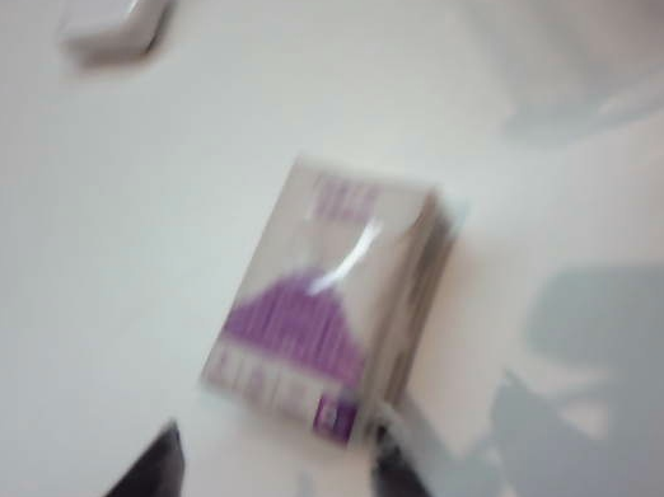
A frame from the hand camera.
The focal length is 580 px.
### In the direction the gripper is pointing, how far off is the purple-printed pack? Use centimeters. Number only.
5.7

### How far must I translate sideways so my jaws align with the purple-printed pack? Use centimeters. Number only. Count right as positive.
0.4

